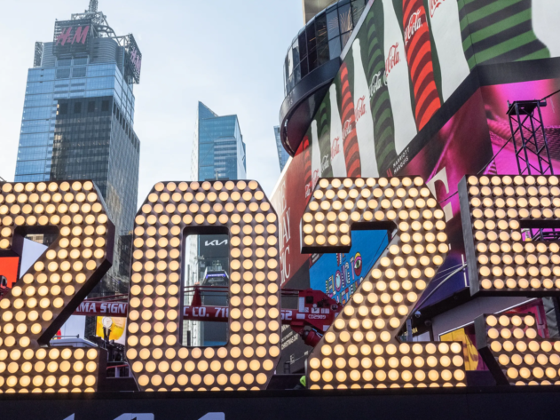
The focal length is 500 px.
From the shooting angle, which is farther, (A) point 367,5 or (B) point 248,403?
(A) point 367,5

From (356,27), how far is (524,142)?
65.7 ft

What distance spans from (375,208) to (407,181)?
1.88ft

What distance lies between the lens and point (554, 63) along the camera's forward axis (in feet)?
56.7

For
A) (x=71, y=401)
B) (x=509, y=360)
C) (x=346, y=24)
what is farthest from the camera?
(x=346, y=24)

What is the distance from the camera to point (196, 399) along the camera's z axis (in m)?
4.44

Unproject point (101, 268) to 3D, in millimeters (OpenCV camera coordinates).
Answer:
(-1972, 647, 5502)

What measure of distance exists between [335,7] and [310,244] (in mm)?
36423

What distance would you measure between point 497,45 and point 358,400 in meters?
16.8

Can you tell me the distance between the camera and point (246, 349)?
17.1 ft

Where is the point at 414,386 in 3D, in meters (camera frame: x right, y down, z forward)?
(1.37, 1.80, 5.05)

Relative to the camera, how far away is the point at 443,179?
1983cm

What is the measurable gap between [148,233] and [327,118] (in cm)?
3175

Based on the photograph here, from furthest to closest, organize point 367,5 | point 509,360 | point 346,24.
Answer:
point 346,24, point 367,5, point 509,360

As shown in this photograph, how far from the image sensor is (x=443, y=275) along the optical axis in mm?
19327

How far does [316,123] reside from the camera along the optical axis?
128 feet

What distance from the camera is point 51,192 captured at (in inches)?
232

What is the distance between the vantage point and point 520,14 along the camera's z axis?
17898 mm

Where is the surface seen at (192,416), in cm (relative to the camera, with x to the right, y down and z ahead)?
(-77, 182, 439)

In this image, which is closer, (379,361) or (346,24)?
(379,361)

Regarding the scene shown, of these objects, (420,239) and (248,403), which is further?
(420,239)

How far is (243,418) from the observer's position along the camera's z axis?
4411 mm

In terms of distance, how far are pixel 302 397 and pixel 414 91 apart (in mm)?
20010
